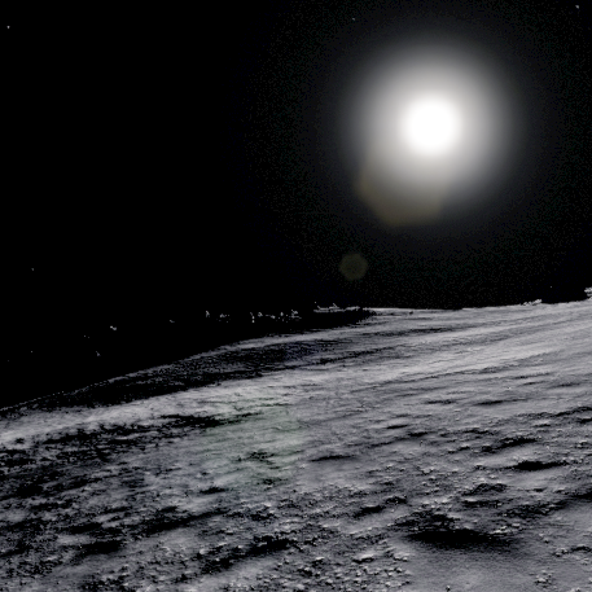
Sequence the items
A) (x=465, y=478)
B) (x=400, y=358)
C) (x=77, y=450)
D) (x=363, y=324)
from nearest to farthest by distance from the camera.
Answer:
(x=465, y=478) → (x=77, y=450) → (x=400, y=358) → (x=363, y=324)

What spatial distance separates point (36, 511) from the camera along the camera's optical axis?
34.9 feet

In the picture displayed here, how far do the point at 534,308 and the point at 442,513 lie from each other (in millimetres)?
81075

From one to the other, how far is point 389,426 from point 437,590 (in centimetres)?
601

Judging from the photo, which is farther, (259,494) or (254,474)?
(254,474)

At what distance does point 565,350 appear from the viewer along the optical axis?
14864 millimetres

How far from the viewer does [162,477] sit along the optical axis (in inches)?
413

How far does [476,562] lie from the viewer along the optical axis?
3.66 m

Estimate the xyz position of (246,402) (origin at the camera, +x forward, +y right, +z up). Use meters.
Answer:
(22.28, -2.51, -5.80)

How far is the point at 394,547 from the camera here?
170 inches

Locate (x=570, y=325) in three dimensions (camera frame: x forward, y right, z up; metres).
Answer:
(26.99, 19.05, -2.21)

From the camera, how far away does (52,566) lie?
6.81 metres

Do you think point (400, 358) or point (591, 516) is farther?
point (400, 358)

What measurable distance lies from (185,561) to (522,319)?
160 feet

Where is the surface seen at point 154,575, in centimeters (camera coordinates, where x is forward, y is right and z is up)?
(540, -178, -362)

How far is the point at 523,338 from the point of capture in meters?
24.2

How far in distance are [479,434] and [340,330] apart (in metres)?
57.3

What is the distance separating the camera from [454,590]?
3.40 metres

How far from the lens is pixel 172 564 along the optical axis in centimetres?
556

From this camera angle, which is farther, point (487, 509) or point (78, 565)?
point (78, 565)

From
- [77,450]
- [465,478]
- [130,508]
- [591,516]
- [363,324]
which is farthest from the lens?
[363,324]

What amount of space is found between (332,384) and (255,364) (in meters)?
21.1

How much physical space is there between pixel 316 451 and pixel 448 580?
5.51 metres
